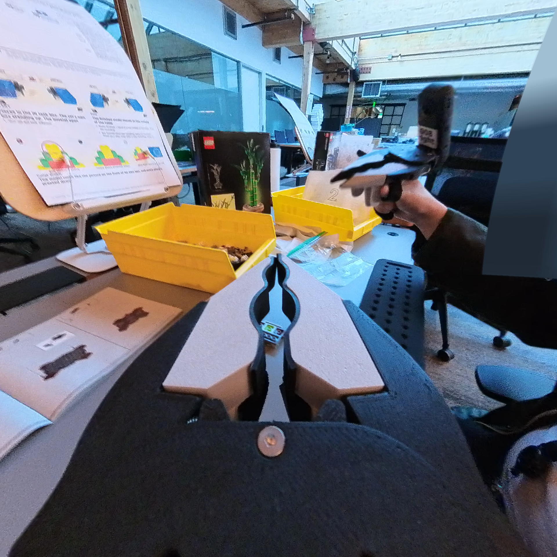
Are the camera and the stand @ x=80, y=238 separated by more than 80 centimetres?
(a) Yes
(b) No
b
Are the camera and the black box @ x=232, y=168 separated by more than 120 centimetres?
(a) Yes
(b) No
b
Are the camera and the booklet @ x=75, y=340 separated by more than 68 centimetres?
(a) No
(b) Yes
a
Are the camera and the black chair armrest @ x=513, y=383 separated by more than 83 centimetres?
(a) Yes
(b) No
b
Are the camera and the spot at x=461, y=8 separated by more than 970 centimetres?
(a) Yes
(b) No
b
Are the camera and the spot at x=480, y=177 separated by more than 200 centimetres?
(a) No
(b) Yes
a
